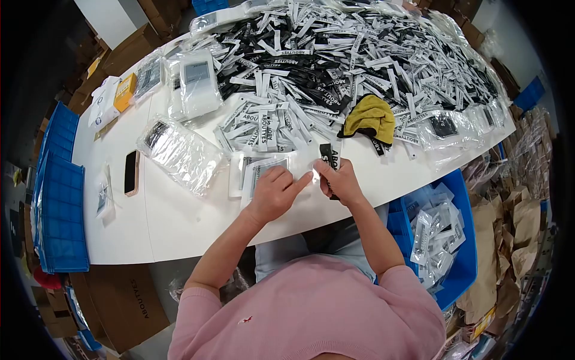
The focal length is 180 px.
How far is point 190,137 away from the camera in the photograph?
44.0cm

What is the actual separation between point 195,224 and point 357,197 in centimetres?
42.0

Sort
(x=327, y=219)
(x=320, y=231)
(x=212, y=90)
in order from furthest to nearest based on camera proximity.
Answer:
1. (x=320, y=231)
2. (x=212, y=90)
3. (x=327, y=219)

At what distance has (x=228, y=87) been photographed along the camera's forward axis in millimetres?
549

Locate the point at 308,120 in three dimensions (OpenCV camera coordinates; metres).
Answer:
(0.069, -0.166, 0.498)

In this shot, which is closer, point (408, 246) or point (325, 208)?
point (325, 208)

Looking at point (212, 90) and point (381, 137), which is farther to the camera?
point (212, 90)

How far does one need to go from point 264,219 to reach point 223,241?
9.0 centimetres

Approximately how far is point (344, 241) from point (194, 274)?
1.703 ft

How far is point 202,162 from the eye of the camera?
1.393 ft

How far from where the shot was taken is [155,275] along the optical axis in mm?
1185

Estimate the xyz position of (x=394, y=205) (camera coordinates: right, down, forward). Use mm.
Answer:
(402, 94, 580)

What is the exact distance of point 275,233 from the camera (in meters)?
0.449

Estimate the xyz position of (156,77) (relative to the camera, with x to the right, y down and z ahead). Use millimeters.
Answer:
(-592, -470, 600)

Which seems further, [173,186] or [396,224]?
[396,224]

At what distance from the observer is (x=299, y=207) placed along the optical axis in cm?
45.1

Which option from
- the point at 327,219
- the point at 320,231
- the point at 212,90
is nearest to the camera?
the point at 327,219

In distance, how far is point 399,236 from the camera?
57.8cm

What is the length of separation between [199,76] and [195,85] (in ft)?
0.118

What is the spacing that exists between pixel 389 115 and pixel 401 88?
161 mm

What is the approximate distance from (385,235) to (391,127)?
308mm

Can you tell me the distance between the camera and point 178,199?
1.545 ft

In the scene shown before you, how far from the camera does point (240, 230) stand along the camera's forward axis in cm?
32.6
